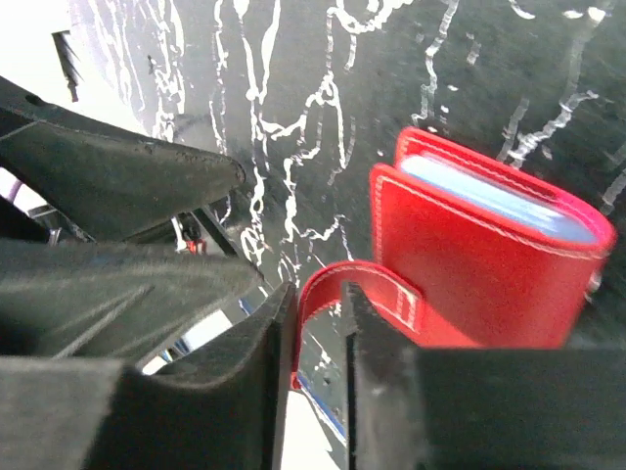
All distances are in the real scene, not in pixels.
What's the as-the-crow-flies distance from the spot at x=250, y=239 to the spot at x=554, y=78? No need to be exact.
Around 238 millimeters.

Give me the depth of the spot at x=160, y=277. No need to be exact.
About 133 millimeters from the camera.

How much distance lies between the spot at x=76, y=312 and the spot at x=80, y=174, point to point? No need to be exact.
Roughly 65 millimeters.

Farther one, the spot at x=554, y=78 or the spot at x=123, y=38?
Probably the spot at x=123, y=38.

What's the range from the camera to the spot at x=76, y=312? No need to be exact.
134 millimeters.

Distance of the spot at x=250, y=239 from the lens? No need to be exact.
Roughly 316 millimeters.

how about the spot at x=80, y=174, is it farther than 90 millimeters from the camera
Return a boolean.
True

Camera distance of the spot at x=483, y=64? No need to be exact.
I'd say 124 millimeters.

